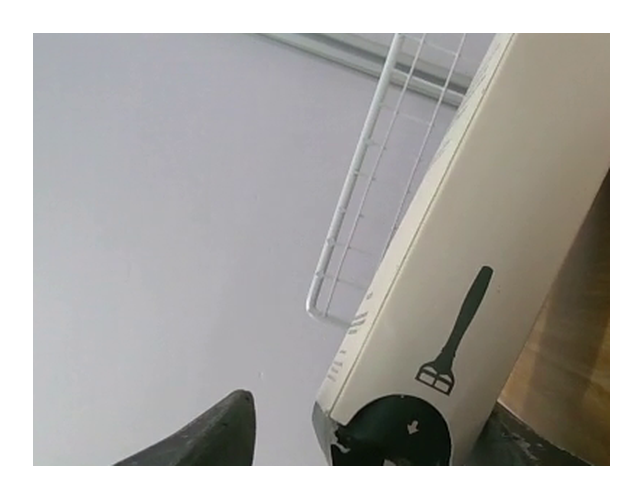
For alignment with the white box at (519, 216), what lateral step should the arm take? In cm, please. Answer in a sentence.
The side offset from the fingertips to the white box at (519, 216) works out to 3.4 cm right.
